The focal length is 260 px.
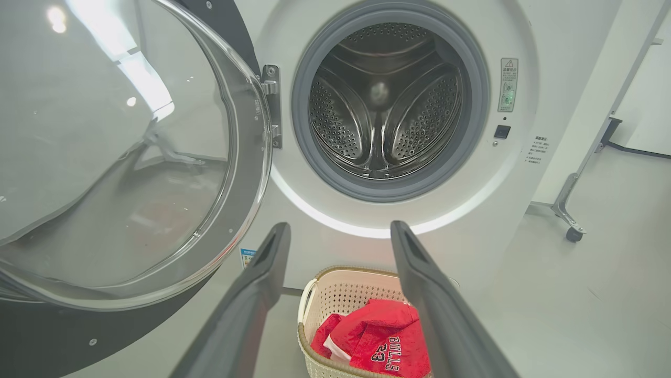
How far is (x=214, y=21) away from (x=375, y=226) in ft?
1.31

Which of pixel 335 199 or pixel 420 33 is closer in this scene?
pixel 420 33

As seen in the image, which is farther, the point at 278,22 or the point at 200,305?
the point at 200,305

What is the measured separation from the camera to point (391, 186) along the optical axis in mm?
491

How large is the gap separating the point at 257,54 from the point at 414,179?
0.33 metres

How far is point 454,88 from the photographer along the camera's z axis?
39.8 cm

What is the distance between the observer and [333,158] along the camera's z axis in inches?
18.64

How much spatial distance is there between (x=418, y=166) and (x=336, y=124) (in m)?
0.17

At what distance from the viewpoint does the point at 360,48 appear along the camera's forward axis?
15.32 inches

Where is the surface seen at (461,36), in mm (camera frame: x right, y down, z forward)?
(171, -225, 345)

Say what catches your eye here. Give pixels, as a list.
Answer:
- drum (385, 115)

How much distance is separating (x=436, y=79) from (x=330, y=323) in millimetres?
441

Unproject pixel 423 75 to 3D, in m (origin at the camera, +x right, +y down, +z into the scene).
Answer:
(0.140, -0.203, 0.413)

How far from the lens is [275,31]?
359mm

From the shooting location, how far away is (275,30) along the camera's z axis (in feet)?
1.18

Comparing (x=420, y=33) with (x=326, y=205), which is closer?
(x=420, y=33)

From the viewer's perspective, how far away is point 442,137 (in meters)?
0.44

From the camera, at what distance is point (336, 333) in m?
0.41
